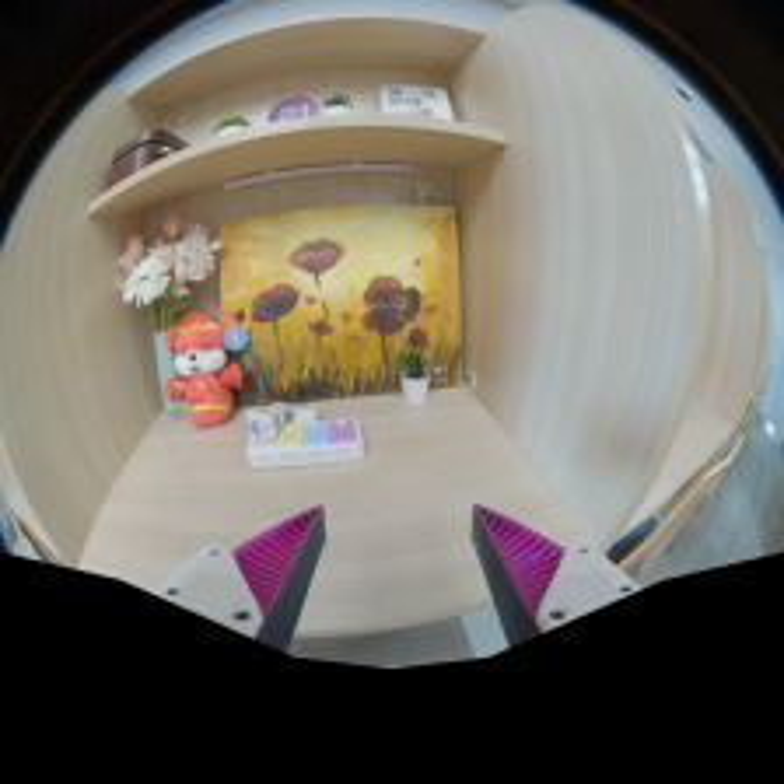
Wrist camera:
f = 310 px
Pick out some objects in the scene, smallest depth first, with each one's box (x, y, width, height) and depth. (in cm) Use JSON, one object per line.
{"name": "pink and white flower bouquet", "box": [116, 214, 104, 118], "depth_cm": 42.6}
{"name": "white pill organizer box", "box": [245, 416, 119, 53], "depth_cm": 44.8}
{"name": "blue flower vase", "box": [154, 332, 32, 88], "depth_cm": 50.2}
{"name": "red plush bear toy", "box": [164, 312, 78, 118], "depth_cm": 51.3}
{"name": "poppy flower painting", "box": [220, 203, 242, 203], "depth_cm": 57.9}
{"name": "small potted plant", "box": [399, 329, 31, 73], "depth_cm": 60.6}

